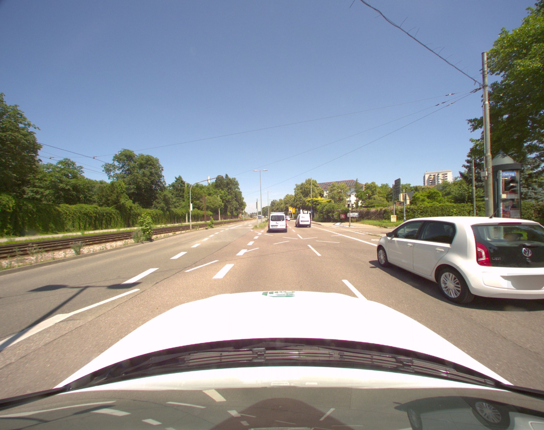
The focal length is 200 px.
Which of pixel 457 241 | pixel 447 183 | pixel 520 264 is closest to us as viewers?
pixel 520 264

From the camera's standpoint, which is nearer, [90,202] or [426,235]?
[426,235]

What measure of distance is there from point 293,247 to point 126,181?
40.6m

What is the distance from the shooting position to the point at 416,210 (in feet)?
93.7

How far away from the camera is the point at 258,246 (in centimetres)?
1021

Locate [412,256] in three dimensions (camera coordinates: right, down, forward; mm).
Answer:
(3048, 932, 4552)

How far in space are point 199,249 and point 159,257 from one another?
2029mm

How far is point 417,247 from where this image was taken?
4384 mm

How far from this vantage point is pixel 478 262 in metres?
3.07

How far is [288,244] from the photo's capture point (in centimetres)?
1060

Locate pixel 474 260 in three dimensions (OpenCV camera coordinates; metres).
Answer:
(3.05, 0.71, 3.12)

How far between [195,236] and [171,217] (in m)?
31.7

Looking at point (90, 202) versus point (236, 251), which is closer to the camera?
point (236, 251)

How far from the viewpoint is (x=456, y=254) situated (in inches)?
135

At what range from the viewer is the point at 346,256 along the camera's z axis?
24.3 feet

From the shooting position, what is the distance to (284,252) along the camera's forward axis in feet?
27.5

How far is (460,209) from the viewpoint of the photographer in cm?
2715

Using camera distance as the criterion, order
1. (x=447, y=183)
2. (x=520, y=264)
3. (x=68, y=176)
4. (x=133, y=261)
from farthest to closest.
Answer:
(x=447, y=183)
(x=68, y=176)
(x=133, y=261)
(x=520, y=264)

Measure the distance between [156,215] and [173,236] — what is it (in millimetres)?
24719

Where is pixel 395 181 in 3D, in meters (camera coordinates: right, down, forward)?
(15.75, -4.21, 26.81)

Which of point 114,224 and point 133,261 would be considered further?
point 114,224

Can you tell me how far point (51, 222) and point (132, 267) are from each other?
22.2 m

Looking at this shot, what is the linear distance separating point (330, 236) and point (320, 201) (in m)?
36.6
